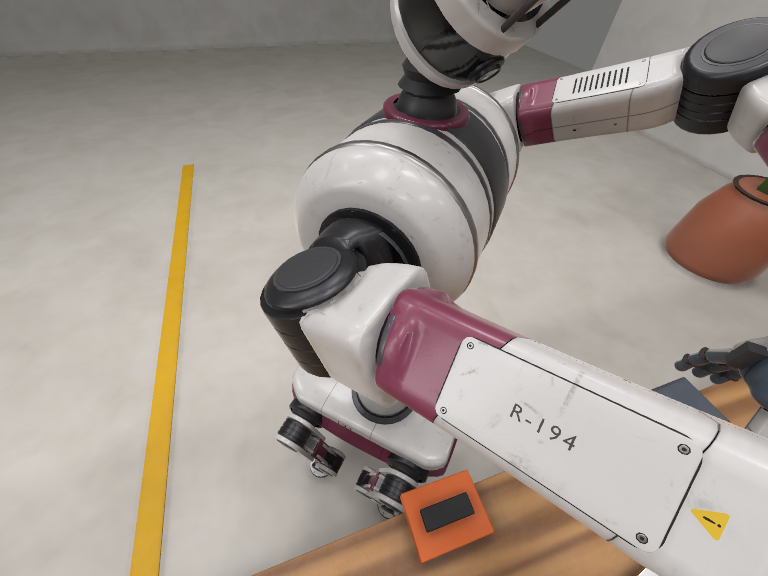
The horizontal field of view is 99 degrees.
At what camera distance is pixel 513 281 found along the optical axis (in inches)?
81.94

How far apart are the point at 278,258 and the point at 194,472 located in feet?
4.124

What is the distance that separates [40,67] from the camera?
15.055ft

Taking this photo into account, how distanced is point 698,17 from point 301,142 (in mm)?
3907

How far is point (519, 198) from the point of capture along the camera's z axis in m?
2.738

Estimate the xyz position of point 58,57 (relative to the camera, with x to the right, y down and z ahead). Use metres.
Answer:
(-4.899, -3.469, 4.930)

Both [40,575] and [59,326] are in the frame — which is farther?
[59,326]

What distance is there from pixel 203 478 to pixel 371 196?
1.467m

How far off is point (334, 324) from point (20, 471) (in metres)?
1.877

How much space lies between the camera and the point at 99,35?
16.498 feet

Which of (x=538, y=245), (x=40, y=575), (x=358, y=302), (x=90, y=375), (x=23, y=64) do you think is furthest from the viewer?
(x=23, y=64)

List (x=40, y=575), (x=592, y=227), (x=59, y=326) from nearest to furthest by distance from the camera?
1. (x=40, y=575)
2. (x=59, y=326)
3. (x=592, y=227)

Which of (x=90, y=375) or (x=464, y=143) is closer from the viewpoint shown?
(x=464, y=143)

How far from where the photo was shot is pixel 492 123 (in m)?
0.424

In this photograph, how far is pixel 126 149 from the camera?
307.5 cm

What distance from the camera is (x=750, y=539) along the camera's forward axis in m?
0.125

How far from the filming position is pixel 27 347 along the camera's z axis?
1650mm

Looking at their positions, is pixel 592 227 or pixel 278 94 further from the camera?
pixel 278 94

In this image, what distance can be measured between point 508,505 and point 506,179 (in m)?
0.515

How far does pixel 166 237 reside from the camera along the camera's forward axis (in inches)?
88.66

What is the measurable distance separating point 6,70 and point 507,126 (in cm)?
718.5

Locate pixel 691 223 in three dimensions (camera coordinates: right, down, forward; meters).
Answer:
(2.018, -0.423, 2.150)

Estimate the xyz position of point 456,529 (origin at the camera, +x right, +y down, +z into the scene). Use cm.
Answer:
(11.0, 36.6, 49.7)
